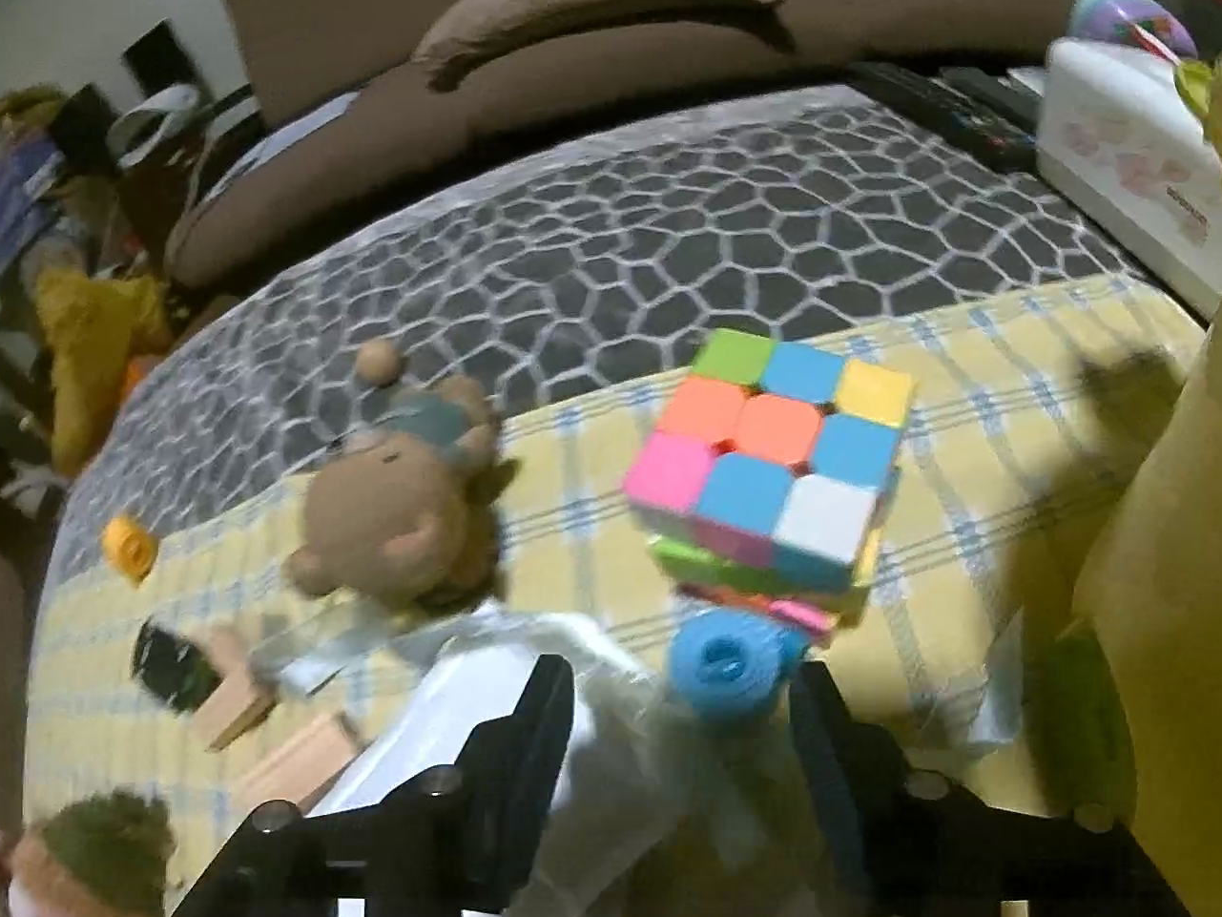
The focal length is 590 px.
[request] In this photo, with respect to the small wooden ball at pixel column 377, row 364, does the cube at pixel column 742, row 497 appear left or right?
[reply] right
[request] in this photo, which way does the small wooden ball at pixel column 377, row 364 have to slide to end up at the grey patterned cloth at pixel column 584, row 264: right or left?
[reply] right
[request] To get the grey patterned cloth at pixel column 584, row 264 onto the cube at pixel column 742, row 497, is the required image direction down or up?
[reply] down
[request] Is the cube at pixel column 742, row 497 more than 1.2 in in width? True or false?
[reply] false
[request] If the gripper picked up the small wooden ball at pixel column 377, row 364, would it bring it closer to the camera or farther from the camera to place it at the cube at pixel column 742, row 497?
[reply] closer
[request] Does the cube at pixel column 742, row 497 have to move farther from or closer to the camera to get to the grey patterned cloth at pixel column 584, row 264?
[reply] farther
